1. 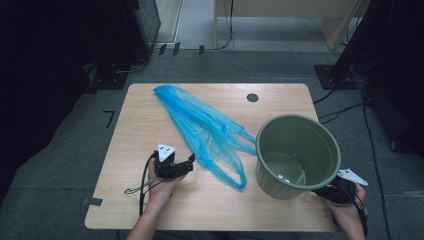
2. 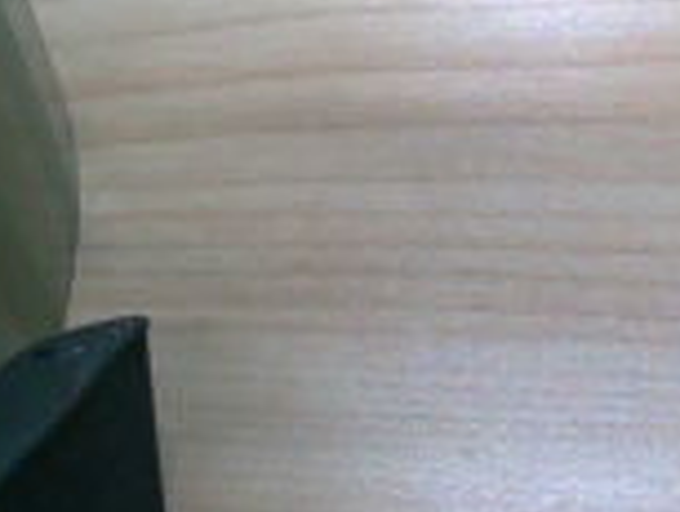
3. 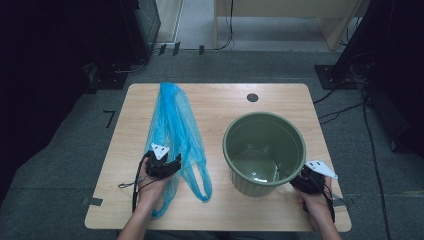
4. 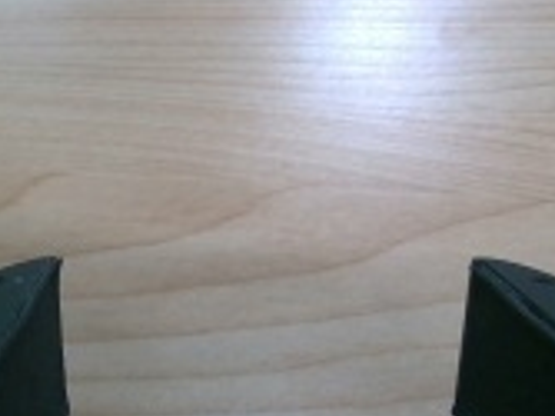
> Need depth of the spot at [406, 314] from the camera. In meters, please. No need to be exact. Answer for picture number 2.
I'd say 0.12 meters.
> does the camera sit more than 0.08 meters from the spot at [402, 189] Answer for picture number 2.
yes
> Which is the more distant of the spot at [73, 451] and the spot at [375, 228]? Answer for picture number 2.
The spot at [375, 228] is the more distant one.
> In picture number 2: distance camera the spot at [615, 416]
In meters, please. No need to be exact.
Depth: 0.11 meters.
